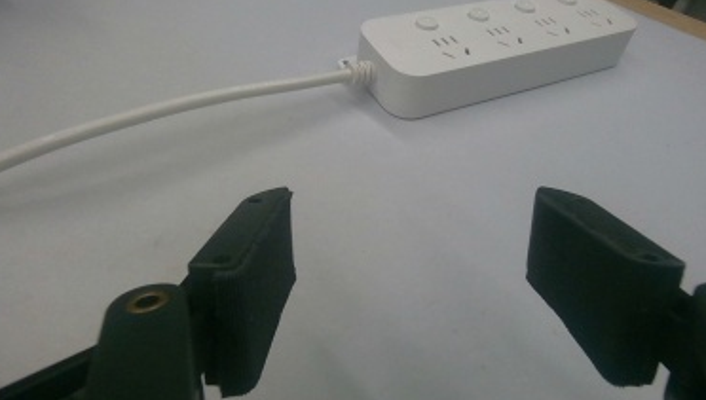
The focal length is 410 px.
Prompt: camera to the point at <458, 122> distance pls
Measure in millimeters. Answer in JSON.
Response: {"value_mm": 246}

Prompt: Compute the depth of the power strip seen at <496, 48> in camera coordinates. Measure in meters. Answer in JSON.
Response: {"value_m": 0.24}

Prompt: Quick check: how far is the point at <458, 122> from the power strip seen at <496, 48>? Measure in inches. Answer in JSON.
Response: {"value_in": 2}

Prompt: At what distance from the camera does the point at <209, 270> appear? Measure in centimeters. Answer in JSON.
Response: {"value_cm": 7}

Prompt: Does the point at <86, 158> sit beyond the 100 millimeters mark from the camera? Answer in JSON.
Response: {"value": true}

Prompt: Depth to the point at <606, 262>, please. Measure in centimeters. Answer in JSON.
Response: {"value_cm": 7}

